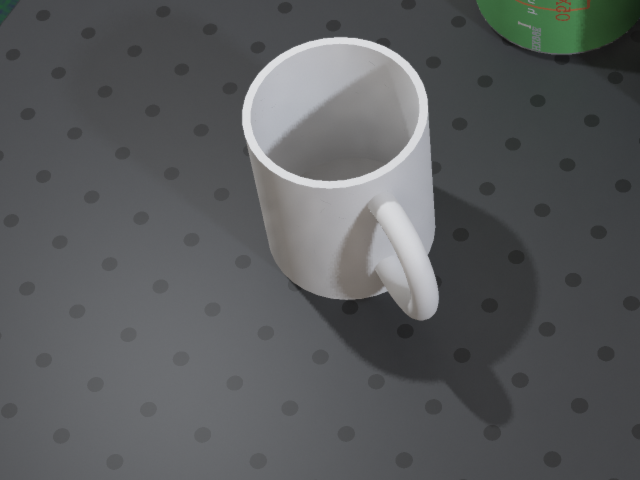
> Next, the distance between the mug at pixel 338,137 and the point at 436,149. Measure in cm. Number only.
4.3
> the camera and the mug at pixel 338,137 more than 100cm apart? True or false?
false
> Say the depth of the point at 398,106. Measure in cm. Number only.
64.0
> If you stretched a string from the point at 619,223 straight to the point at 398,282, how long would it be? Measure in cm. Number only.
9.6
